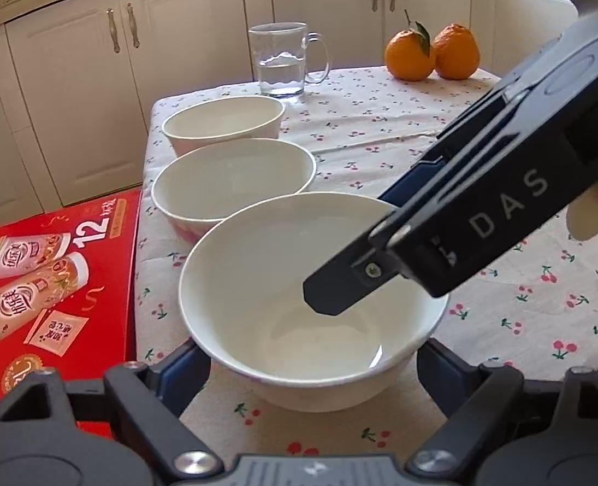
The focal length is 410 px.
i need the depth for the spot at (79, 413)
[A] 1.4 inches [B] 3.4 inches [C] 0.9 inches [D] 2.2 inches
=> B
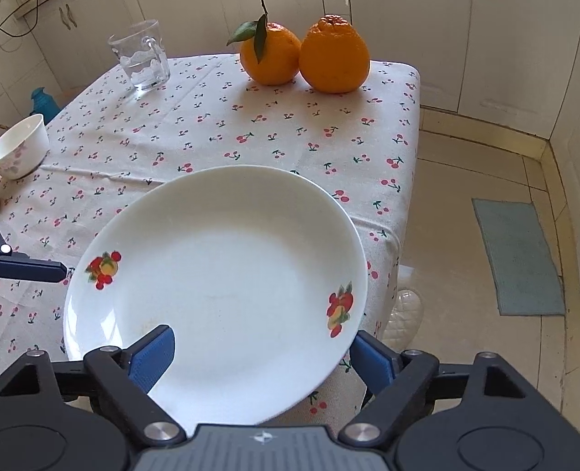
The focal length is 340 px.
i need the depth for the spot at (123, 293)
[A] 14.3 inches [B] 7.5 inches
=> B
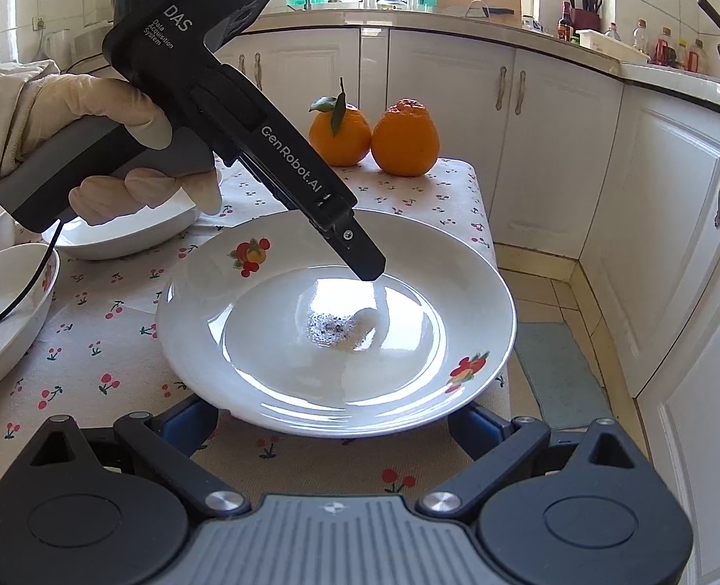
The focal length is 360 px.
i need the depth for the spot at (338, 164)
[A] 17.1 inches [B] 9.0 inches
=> A
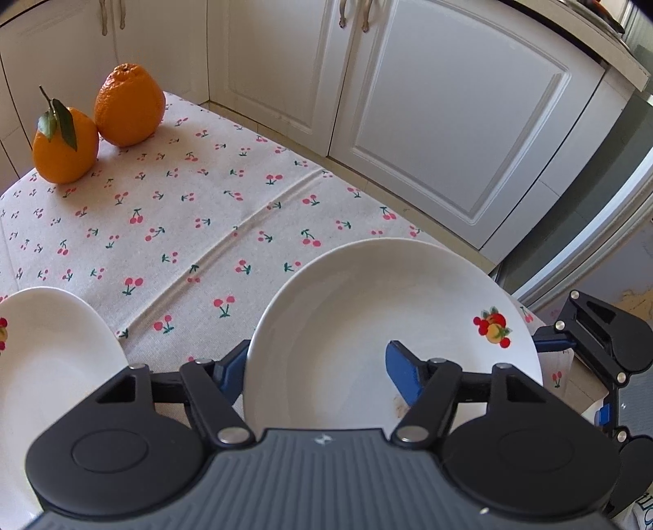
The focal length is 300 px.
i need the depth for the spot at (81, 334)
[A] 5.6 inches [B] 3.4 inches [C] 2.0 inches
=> A
